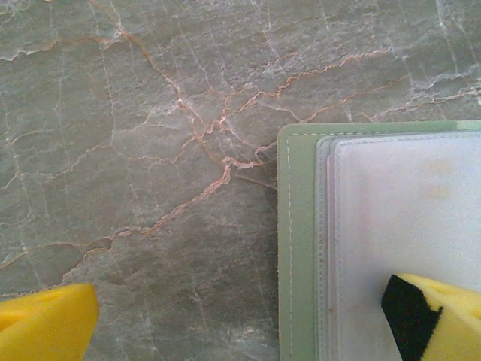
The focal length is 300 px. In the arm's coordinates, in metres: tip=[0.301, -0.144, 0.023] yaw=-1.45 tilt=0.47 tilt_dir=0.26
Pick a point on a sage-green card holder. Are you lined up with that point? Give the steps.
Sage-green card holder: pixel (299, 249)
Going straight down, the gripper lands at: (243, 276)
Offset right in the picture ≈ 0.020 m
Offset up in the picture ≈ 0.011 m
Picture right, in the arm's axes = (cos(yaw), sin(yaw)) = (cos(-1.45), sin(-1.45)) = (0.121, -0.993)
Picture up, in the arm's axes = (-sin(yaw), cos(yaw)) = (0.993, 0.121)
Move = offset right · picture right + offset up · picture up = 0.020 · (0.121, -0.993) + 0.011 · (0.993, 0.121) = (0.013, -0.019) m
New position = tip + move = (0.301, -0.144) + (0.013, -0.019) = (0.314, -0.163) m
Distance to move = √(0.013² + (-0.019)²) = 0.023 m
Lined up (within 0.02 m)? 0.023 ≥ 0.02, so no
